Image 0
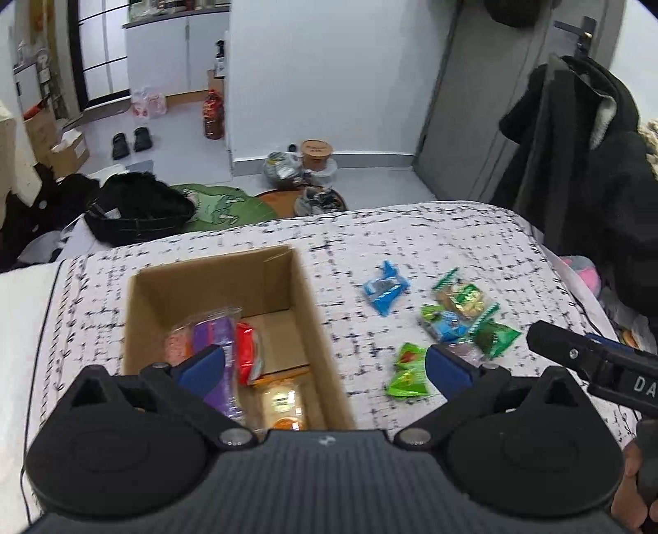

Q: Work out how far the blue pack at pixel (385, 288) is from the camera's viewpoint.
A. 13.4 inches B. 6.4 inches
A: A
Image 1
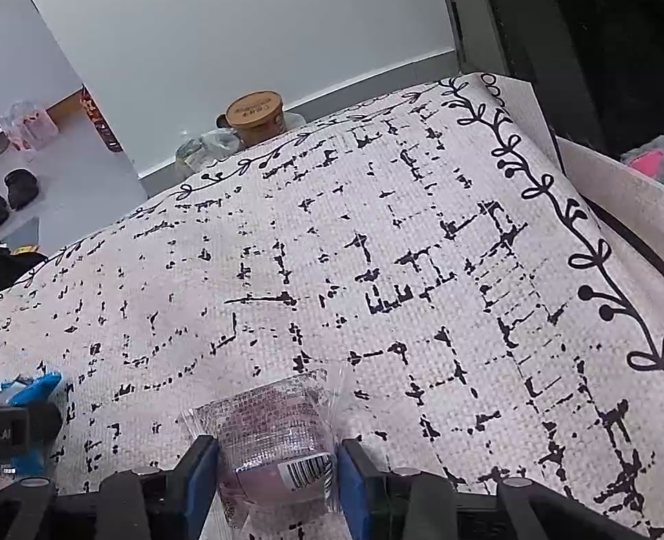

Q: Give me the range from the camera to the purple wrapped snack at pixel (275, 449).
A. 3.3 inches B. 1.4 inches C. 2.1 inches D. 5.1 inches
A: D
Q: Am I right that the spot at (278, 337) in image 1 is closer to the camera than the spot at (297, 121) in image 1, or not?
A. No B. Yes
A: B
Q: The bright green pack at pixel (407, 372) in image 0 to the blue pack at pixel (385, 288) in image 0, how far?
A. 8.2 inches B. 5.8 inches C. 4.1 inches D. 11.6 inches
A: C
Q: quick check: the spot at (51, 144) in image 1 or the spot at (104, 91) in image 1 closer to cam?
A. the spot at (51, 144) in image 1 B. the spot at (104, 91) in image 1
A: B
